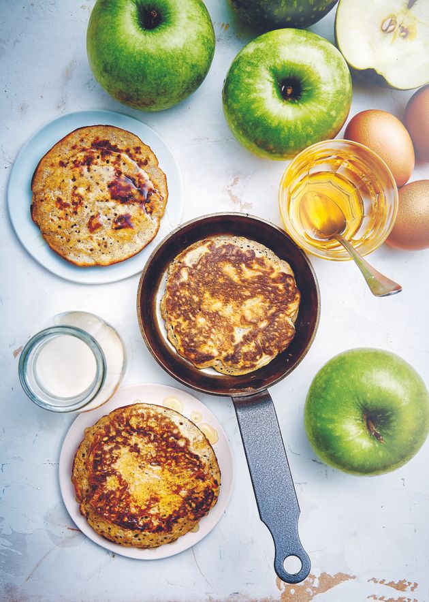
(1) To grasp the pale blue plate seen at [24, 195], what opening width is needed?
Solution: 0.118 m
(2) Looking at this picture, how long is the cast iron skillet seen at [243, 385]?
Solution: 0.246 m
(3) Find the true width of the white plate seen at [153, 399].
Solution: 0.118 m
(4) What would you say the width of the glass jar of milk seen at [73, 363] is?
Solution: 0.061 m
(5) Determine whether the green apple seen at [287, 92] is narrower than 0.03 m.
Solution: No
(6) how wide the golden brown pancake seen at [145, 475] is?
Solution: 0.096 m
